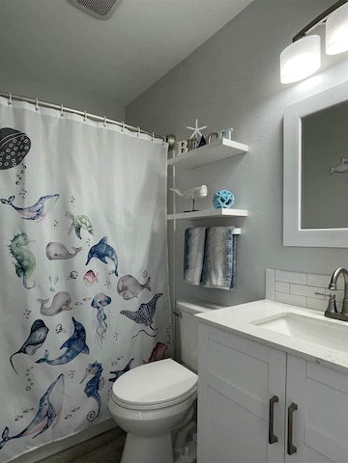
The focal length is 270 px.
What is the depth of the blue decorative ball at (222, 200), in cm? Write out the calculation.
Endpoints: (212, 199), (234, 199)
Physical size ≈ 12.0 cm
Size in the image = 234 − 212 = 22 px
Depth = focal length × physical size ÷ size in the image = 270 × 12.0 ÷ 22 = 147.3 cm
